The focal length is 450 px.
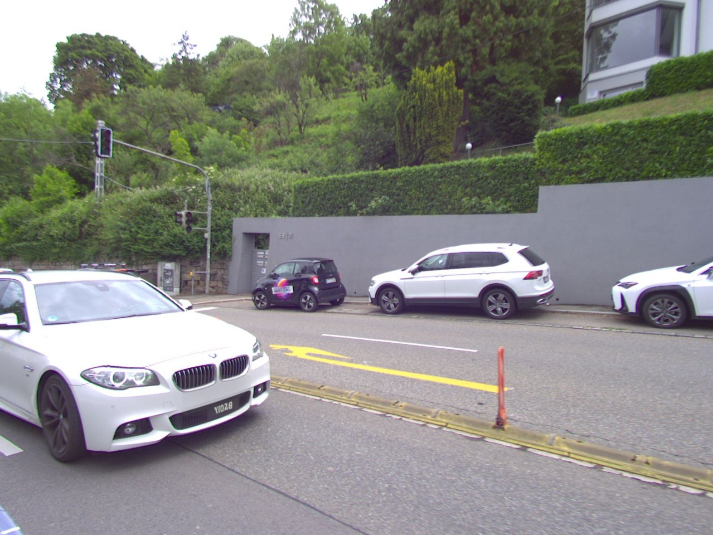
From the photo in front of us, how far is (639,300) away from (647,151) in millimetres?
4658

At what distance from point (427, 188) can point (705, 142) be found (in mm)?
7120

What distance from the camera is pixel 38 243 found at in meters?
24.4

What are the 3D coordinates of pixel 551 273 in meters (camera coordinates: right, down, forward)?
(4.50, 0.13, 10.74)

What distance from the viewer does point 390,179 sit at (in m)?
16.0

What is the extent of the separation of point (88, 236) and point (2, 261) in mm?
7889

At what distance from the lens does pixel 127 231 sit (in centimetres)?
2019

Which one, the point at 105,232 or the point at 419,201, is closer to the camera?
the point at 419,201

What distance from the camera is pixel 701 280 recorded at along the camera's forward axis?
8513 millimetres

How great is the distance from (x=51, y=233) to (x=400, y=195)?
64.0 ft

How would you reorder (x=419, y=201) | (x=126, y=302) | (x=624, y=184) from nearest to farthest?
1. (x=126, y=302)
2. (x=624, y=184)
3. (x=419, y=201)

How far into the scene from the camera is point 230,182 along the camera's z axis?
21.0 metres

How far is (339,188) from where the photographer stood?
17158 millimetres

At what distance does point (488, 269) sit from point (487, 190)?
14.1 ft

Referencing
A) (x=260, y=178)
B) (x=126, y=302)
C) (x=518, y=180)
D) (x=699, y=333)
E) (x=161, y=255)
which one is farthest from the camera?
(x=260, y=178)

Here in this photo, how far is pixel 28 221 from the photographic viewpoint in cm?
2516

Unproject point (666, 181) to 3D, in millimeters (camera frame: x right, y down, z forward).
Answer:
(7266, -1958, 11009)

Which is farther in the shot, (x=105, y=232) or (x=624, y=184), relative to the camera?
(x=105, y=232)

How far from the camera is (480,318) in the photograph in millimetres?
10861

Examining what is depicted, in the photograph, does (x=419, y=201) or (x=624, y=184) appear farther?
(x=419, y=201)

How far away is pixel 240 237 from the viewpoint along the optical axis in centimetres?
1912

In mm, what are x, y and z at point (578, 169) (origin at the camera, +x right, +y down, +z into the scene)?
(6024, -2587, 12635)

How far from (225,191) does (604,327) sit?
54.3 ft
